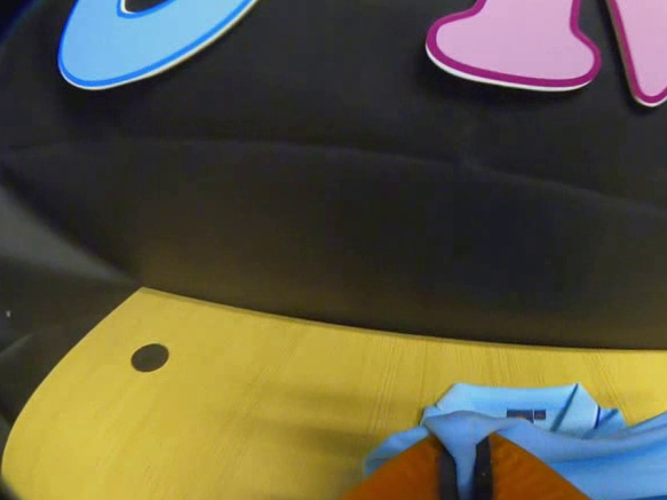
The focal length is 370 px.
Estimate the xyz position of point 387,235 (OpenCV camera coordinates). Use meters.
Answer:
(0.044, -0.014, 0.305)

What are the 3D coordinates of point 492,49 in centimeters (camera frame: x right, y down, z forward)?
(8.4, -14.6, 18.7)

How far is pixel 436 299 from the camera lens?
1.134 feet

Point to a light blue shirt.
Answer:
(642,470)

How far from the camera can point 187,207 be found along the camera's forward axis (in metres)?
0.345

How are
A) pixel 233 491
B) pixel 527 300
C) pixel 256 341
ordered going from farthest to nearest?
pixel 256 341 → pixel 527 300 → pixel 233 491

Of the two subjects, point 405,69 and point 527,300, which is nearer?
point 405,69

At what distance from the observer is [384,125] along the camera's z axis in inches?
9.50

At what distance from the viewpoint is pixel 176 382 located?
0.357m

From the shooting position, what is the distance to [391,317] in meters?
0.385

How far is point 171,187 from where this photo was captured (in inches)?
13.06

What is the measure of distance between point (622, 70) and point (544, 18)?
2.74 inches

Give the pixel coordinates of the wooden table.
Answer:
(254, 425)

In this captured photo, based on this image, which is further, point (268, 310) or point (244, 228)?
point (268, 310)

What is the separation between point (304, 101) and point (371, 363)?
291mm

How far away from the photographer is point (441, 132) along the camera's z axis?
234 millimetres

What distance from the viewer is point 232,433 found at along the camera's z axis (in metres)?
0.298

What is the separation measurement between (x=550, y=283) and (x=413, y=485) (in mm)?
272

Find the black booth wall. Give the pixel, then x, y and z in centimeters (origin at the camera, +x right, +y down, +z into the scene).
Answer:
(425, 231), at (7.3, -1.7, 29.2)

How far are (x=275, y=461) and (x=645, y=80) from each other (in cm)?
44.0
